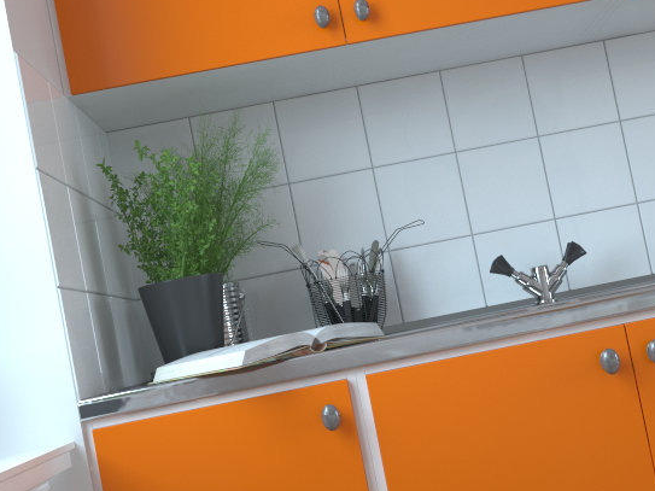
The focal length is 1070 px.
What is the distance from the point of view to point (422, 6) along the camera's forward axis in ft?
6.59

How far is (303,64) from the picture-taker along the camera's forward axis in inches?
82.5

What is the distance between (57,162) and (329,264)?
0.68 m

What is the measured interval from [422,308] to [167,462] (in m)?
0.85

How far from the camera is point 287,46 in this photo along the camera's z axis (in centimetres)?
200

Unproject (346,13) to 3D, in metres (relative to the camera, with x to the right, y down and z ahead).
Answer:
(0.04, -0.43, 2.01)

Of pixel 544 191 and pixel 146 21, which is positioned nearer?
pixel 146 21

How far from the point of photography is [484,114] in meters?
2.36

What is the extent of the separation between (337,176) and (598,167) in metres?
0.58

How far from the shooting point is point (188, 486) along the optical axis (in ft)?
5.35

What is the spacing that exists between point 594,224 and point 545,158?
181 millimetres

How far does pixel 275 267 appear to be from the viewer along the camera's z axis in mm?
2331

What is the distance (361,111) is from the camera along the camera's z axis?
2361mm

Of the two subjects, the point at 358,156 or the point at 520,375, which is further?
the point at 358,156

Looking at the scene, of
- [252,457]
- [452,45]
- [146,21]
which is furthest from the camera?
[452,45]

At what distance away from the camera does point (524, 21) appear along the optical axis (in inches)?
81.9

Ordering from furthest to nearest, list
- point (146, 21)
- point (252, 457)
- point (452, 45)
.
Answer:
point (452, 45), point (146, 21), point (252, 457)

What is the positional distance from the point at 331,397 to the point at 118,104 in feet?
2.71

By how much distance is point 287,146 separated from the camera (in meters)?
2.35

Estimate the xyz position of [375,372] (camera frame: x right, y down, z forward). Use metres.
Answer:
(0.08, 0.20, 1.66)

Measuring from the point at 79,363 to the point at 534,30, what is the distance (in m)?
1.13

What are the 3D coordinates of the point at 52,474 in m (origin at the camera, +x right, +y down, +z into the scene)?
(-0.39, 0.32, 1.52)

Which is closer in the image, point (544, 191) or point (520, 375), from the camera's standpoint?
point (520, 375)
